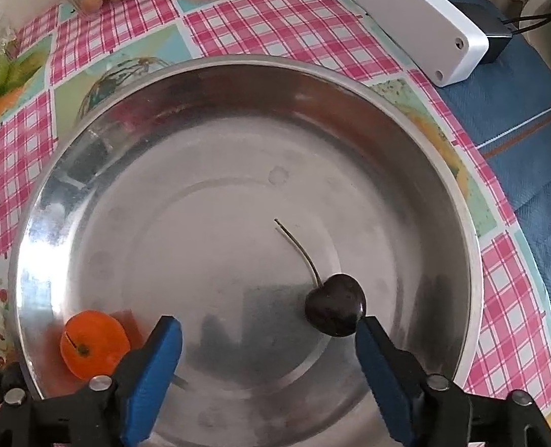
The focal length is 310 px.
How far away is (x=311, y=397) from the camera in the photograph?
0.135m

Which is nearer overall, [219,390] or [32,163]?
[219,390]

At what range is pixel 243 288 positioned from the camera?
0.152 meters

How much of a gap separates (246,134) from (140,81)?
0.224 feet

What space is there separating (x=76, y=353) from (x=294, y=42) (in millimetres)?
232

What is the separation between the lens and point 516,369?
0.129 meters

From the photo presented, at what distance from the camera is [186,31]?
0.200 metres

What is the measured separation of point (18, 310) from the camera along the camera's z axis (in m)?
0.118

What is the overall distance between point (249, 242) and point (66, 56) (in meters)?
0.241

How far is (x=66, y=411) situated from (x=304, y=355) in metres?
0.110

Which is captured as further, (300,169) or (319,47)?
(319,47)

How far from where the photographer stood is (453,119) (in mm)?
176

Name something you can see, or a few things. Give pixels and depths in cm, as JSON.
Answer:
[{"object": "stemmed cherry", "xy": [336, 305], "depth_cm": 12.7}, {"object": "tangerine", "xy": [94, 342], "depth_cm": 11.9}, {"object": "bowl", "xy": [187, 106], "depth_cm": 16.3}]

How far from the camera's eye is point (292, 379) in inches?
5.44

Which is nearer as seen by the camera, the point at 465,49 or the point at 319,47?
the point at 465,49

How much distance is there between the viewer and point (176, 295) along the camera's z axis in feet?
0.496

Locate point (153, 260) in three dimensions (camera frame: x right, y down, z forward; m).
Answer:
(-0.065, 0.020, 0.156)

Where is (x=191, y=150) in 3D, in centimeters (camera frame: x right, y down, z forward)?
(-4.8, -4.2, 17.0)
